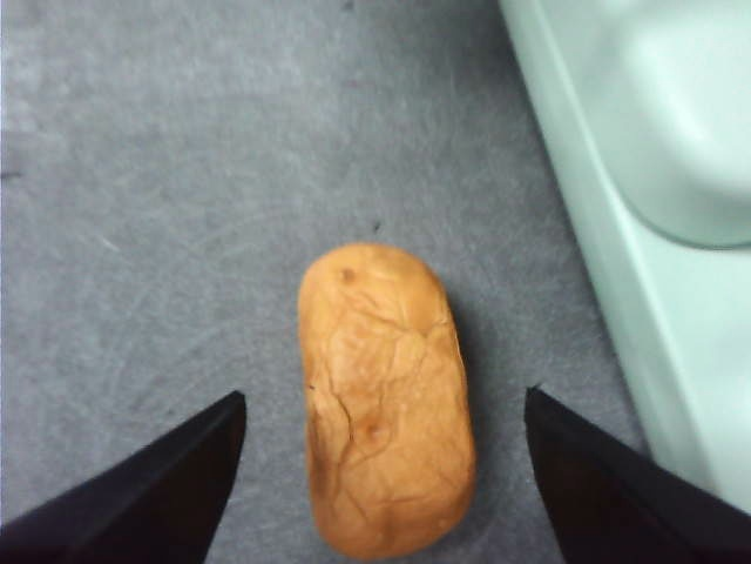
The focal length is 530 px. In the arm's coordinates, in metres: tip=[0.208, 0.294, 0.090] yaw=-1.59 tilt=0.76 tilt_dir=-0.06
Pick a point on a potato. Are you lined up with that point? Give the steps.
Potato: at (385, 398)
Spot straight below the gripper: (385, 419)
Offset right in the image ≈ 0.000 m
Offset up in the image ≈ 0.005 m
Image right, in the arm's axes = (cos(yaw), sin(yaw)) = (cos(-1.59), sin(-1.59)) = (-0.019, -1.000)
Image up, in the arm's axes = (-sin(yaw), cos(yaw)) = (1.000, -0.019)
Move = offset right × image right + offset up × image up = 0.000 × (-0.019, -1.000) + 0.005 × (1.000, -0.019) = (0.005, 0.000) m
Goal = tip + move = (0.208, 0.294) + (0.005, 0.000) = (0.213, 0.294) m
Length of the move = √(0.005² + 0.000²) = 0.005 m
Lined up (within 0.02 m)? 0.005 < 0.02, so yes
